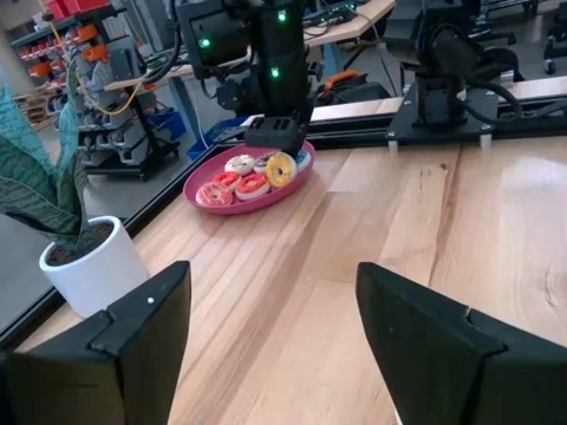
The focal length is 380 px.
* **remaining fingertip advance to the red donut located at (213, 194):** 40 cm
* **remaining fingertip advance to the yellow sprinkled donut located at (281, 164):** 39 cm
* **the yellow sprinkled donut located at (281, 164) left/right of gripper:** right
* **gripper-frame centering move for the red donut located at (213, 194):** left: 5 cm, down: 9 cm
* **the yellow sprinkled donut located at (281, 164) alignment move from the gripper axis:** right: 4 cm, down: 5 cm
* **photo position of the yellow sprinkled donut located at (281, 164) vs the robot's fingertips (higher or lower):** higher
